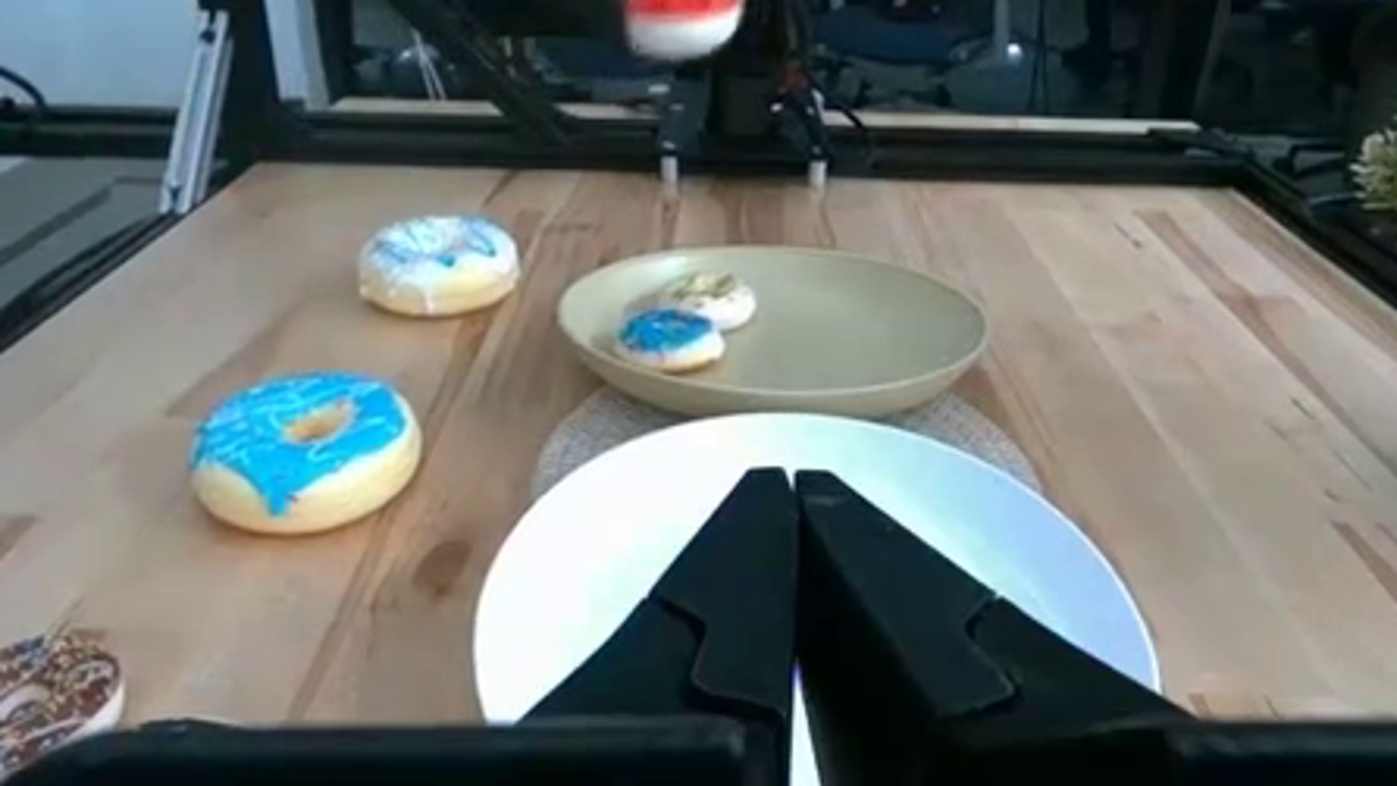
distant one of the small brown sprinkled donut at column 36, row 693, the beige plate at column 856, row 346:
The beige plate.
